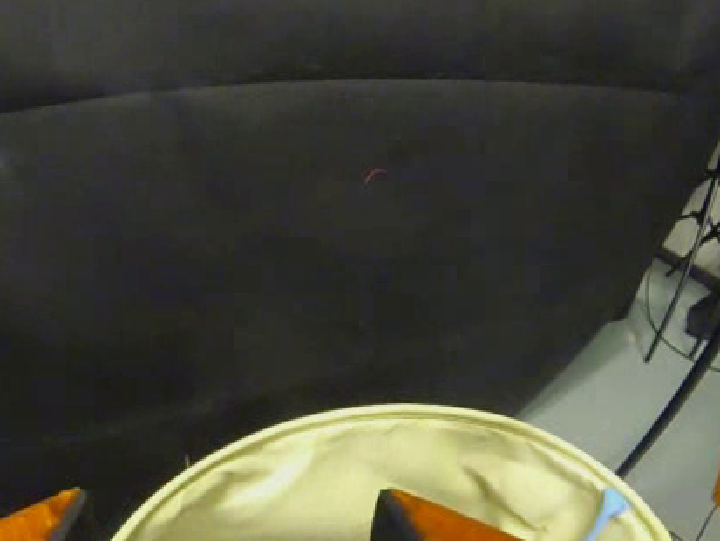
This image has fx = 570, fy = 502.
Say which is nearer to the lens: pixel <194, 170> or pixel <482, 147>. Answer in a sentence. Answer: Pixel <194, 170> sits closer.
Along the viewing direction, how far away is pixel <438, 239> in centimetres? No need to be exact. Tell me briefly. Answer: Looks like 59 centimetres.
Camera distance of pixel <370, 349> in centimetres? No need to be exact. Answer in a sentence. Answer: That's 66 centimetres.
